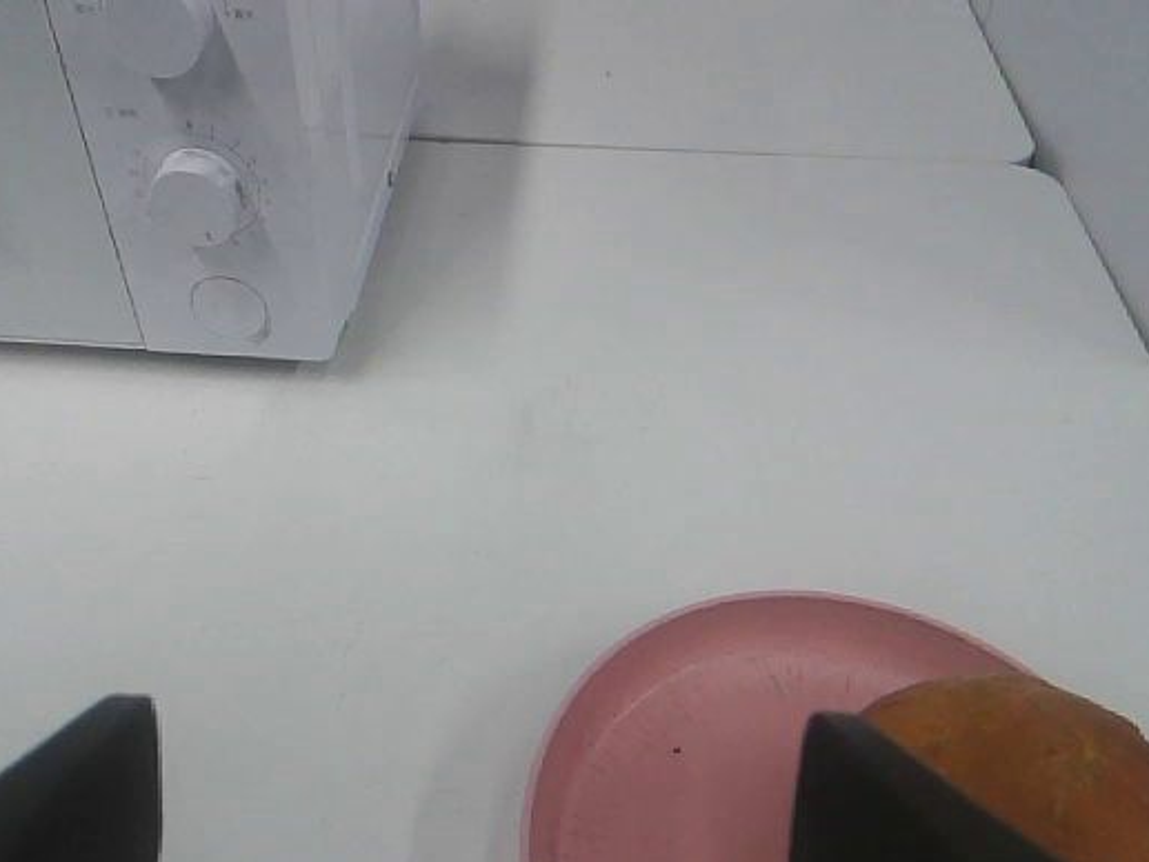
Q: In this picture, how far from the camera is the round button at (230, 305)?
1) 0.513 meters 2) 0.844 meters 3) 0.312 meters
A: 1)
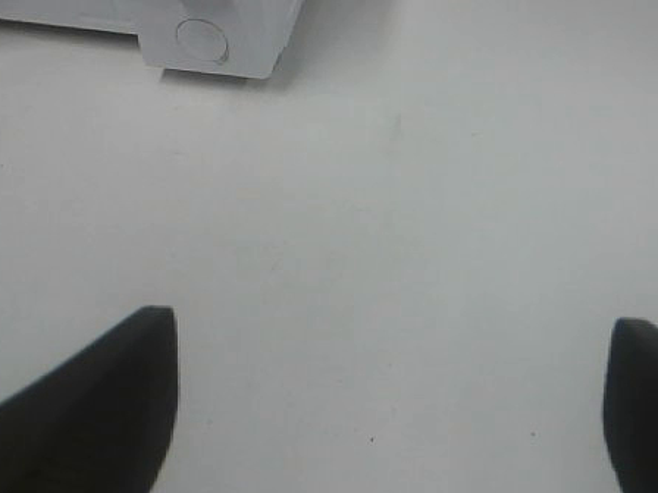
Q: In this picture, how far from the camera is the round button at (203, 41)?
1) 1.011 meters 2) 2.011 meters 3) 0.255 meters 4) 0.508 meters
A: 4)
